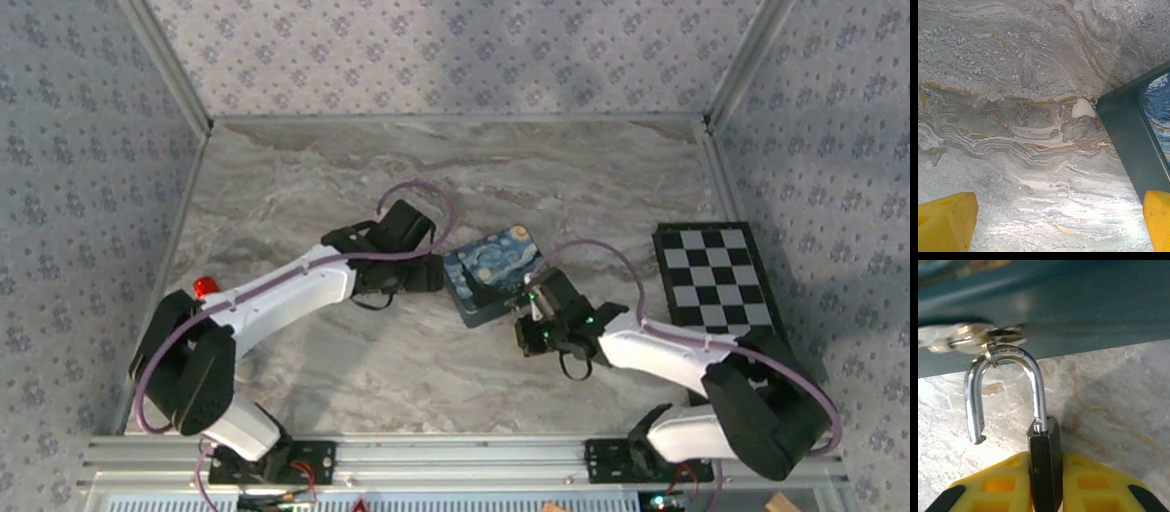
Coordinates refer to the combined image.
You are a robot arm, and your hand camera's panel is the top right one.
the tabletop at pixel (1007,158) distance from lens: 0.181 m
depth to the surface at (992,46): 0.177 m
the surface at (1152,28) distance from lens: 0.189 m
